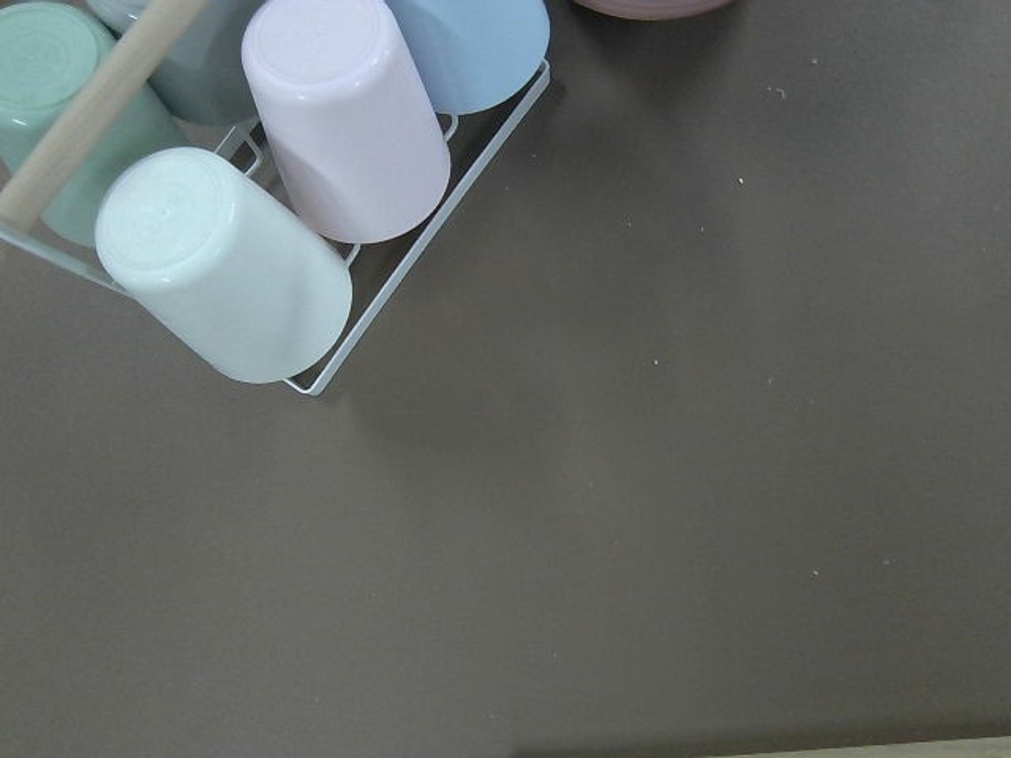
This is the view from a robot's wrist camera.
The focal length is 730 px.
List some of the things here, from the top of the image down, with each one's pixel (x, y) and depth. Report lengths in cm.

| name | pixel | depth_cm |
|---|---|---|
| green cup | [49, 51] | 27.2 |
| light blue cup | [469, 56] | 30.3 |
| gray cup | [201, 79] | 31.4 |
| white wire cup rack | [68, 141] | 25.8 |
| white cup | [357, 142] | 27.9 |
| white cup | [206, 250] | 25.5 |

